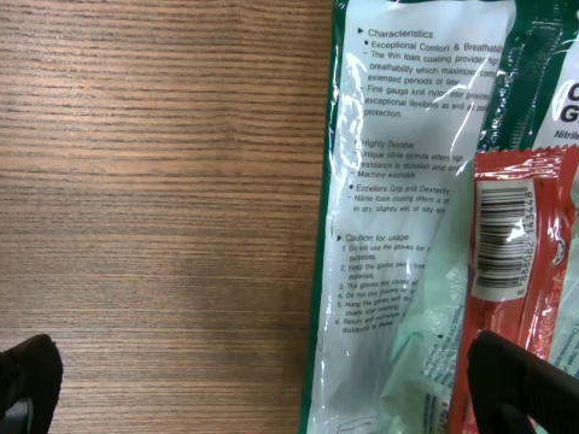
Q1. In the gripper frame, what is the left/right and up/down move toward the package at (417,48)?
A1. 4.9 cm to the right; 6.6 cm up

Q2. how much sideways and how much vertical for the gripper to target the red pack at (525,206)
A2. 6.7 cm to the right; 3.1 cm up

